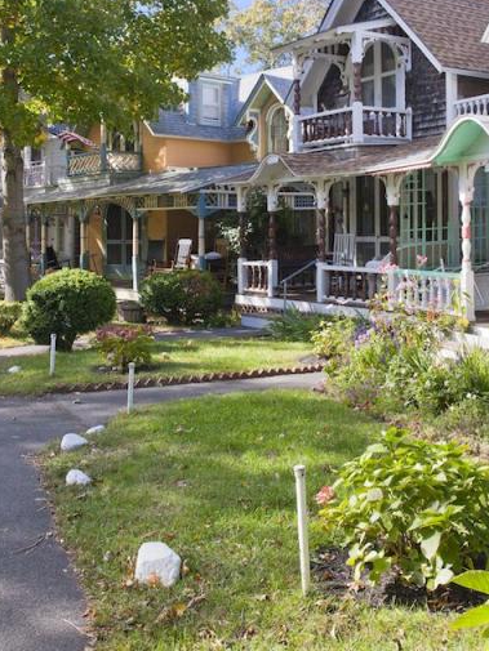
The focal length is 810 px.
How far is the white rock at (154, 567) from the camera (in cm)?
510.2
